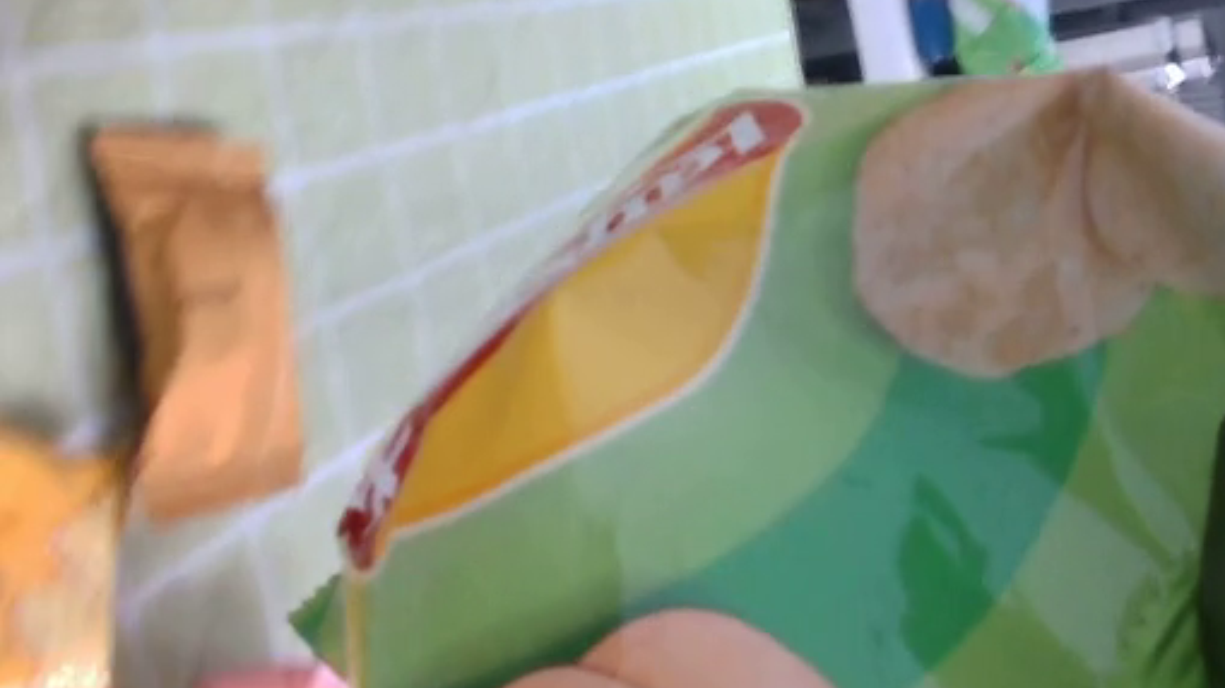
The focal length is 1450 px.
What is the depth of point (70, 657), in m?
0.318
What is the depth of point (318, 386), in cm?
45.2
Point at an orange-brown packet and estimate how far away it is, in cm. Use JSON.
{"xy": [61, 499], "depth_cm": 33.9}
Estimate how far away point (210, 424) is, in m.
0.374
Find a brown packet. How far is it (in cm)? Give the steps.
Location: (184, 193)
Opposite edges: (175, 128), (227, 503)
Span in the image = sqrt((227 - 175)^2 + (503 - 128)^2) = 379 px
Physical span ≈ 10.5 cm
Distance = focal length * physical span / span in the image = 1450 * 10.5 / 379 = 40.2 cm
